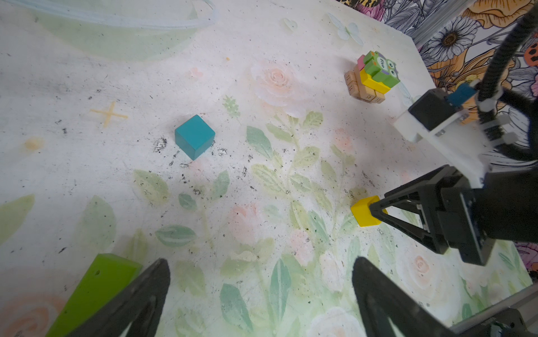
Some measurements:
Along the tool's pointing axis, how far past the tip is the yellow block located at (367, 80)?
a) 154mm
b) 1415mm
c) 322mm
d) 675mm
c) 322mm
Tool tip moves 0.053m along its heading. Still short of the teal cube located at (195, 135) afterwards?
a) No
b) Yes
b) Yes
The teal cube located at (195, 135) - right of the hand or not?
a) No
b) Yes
a) No
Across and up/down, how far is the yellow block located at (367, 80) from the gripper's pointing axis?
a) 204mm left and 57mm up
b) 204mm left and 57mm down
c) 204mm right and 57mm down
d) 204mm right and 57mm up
d) 204mm right and 57mm up
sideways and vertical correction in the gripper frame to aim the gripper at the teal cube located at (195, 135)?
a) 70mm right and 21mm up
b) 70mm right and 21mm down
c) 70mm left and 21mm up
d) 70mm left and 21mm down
c) 70mm left and 21mm up
